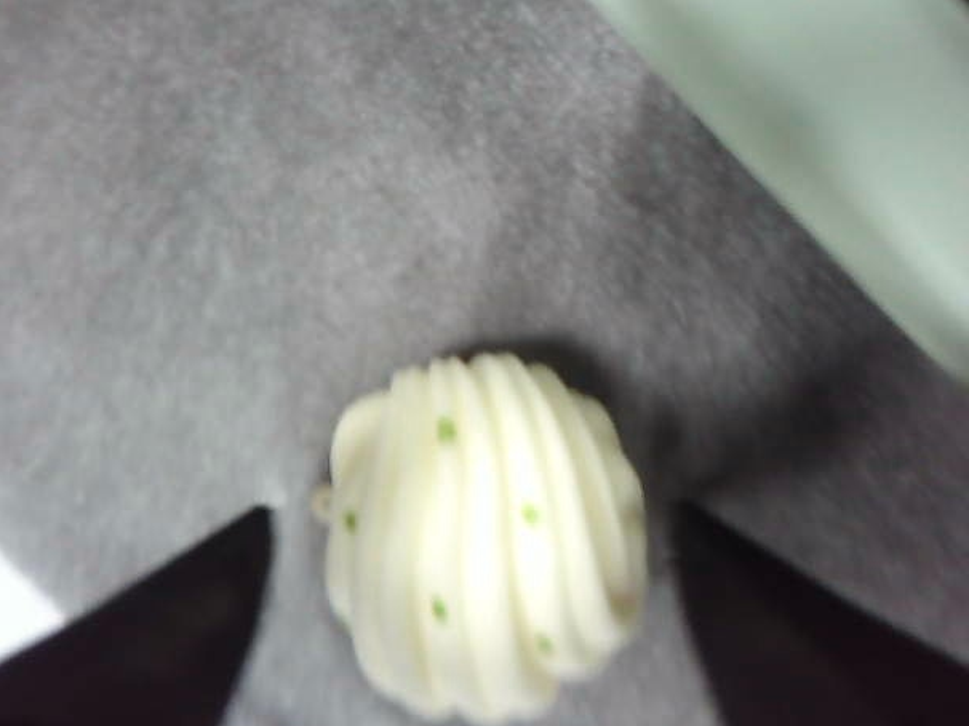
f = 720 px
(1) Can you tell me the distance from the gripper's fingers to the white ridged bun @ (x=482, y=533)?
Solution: 1.9cm
